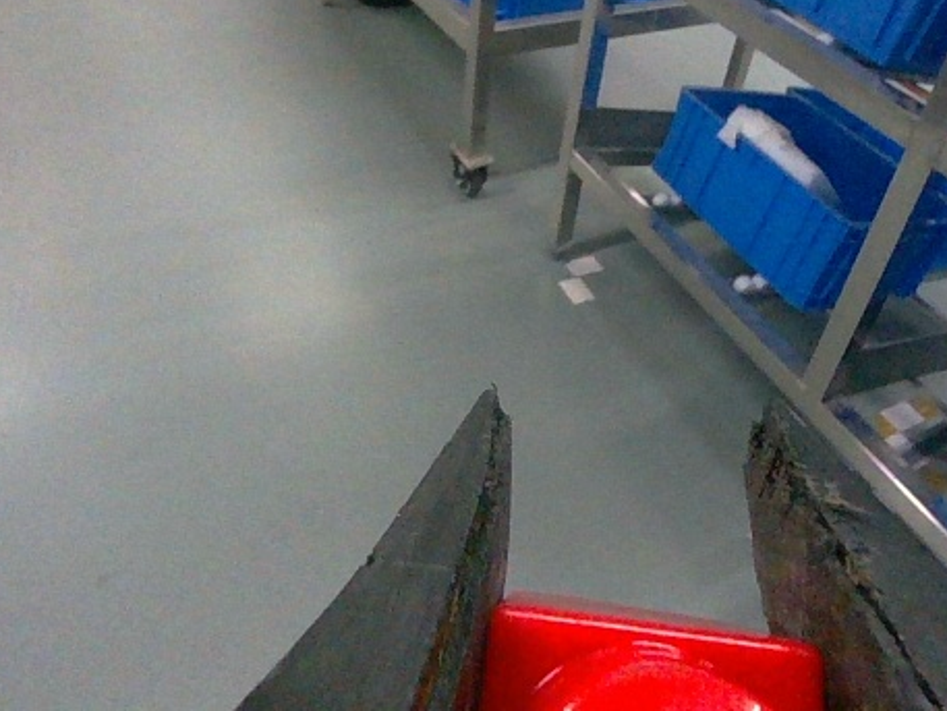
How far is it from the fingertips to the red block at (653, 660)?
3.0 cm.
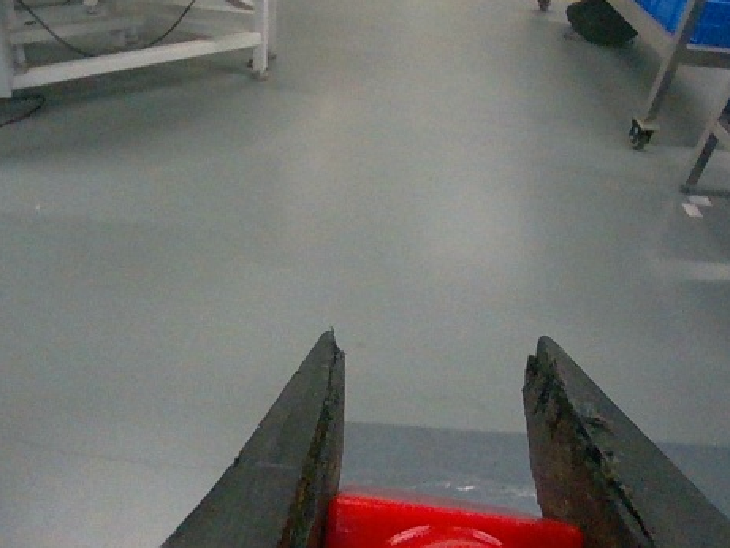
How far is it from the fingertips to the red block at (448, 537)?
3.2 cm.
